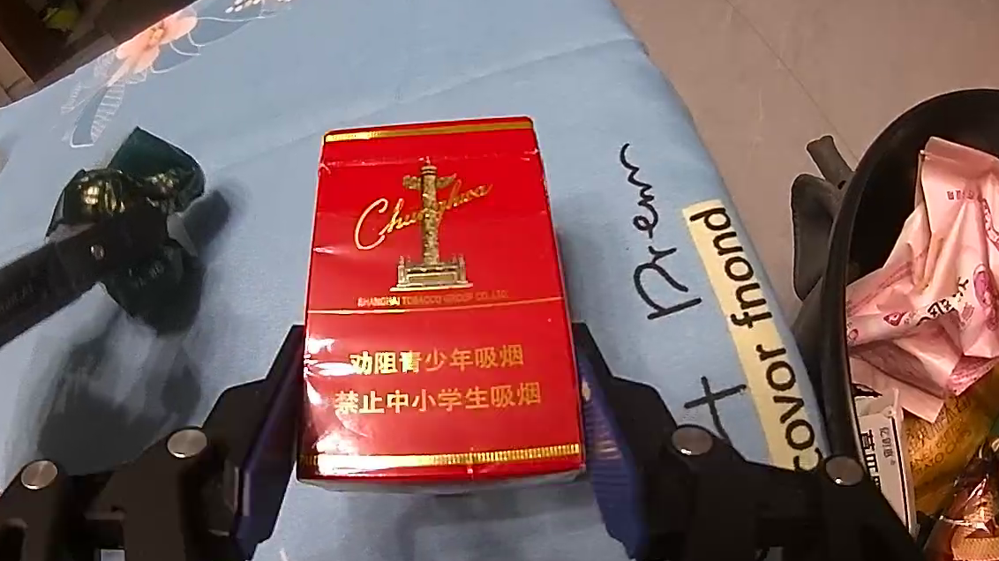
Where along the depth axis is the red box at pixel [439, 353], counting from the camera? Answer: 105 millimeters
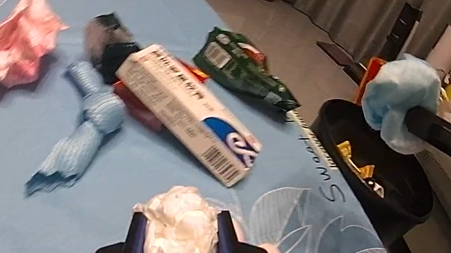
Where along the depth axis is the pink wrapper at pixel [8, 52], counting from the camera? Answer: 240 millimeters
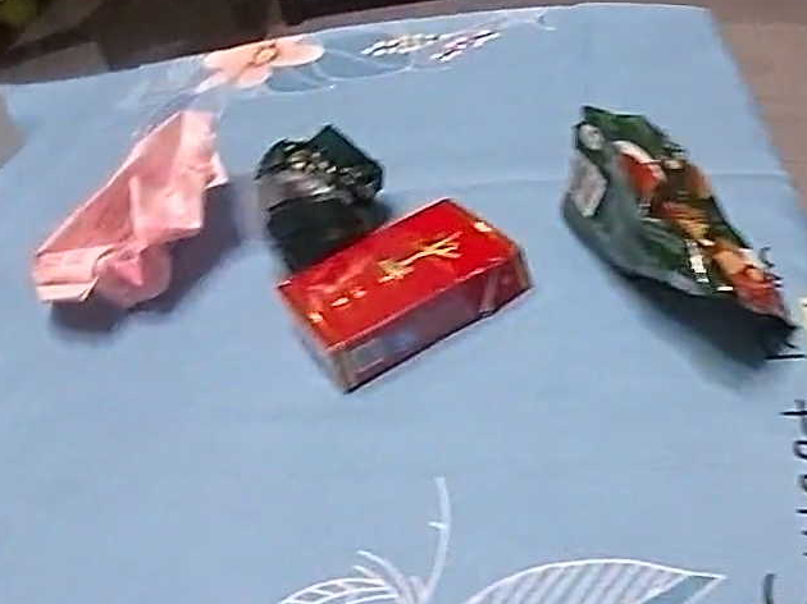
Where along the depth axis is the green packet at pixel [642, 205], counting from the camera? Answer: 277 millimeters
